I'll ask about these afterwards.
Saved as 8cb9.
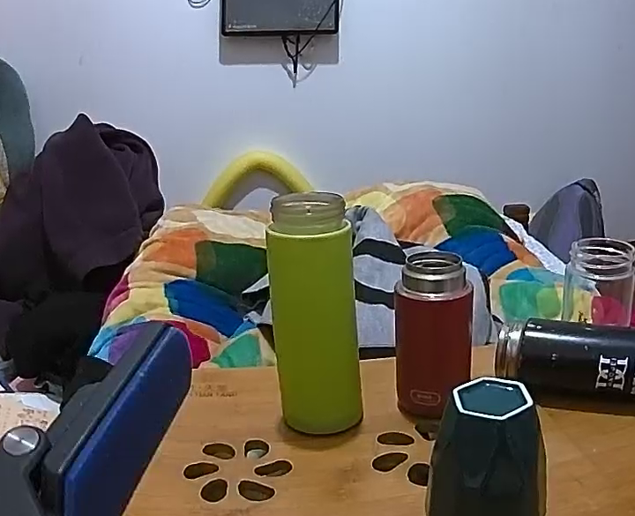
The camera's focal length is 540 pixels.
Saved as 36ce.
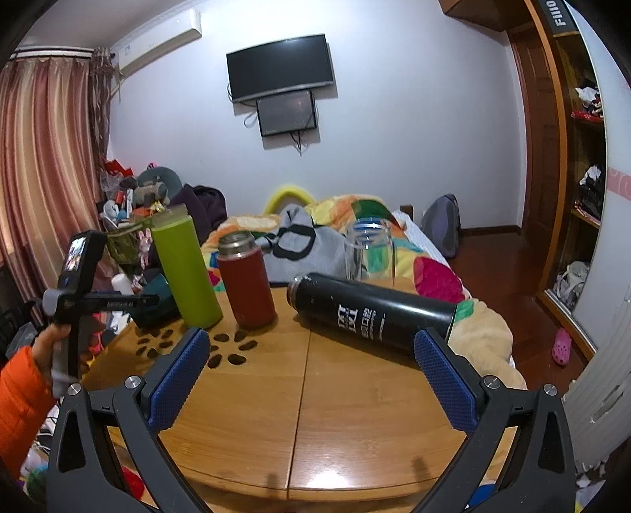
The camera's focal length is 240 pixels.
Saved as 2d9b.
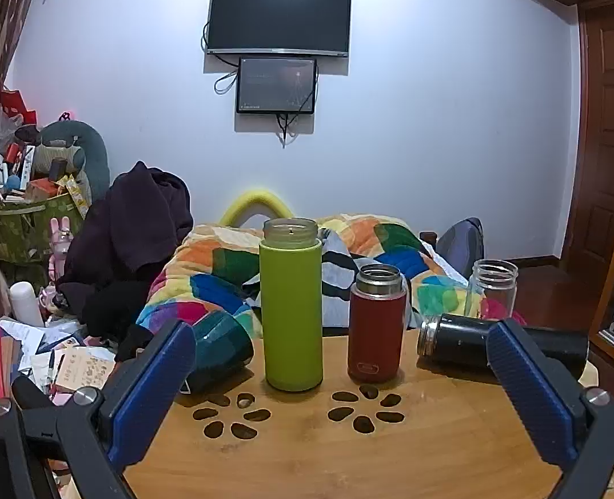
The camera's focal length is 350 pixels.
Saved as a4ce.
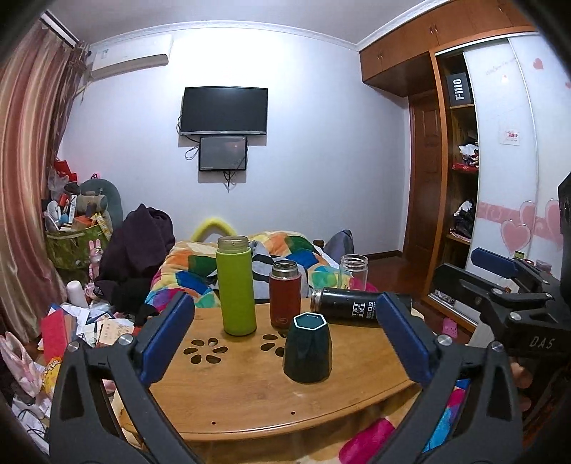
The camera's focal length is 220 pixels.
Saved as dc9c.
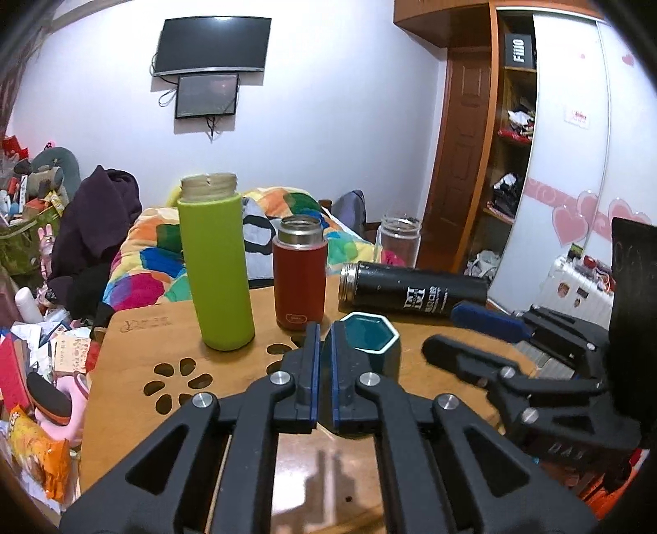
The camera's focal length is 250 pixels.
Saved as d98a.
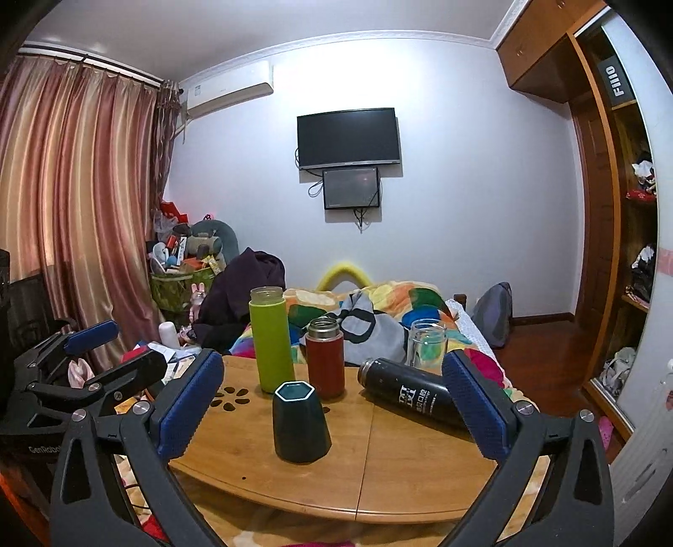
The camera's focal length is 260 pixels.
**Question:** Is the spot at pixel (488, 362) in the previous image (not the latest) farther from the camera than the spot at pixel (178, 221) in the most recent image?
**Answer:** no

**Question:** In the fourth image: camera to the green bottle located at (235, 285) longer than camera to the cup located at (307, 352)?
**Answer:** yes

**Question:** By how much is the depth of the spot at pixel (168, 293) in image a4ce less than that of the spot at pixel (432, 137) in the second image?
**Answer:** 87.9 cm

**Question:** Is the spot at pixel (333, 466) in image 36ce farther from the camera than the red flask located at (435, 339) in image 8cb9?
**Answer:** no

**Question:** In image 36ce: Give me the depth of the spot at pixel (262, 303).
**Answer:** roughly 31.7 cm

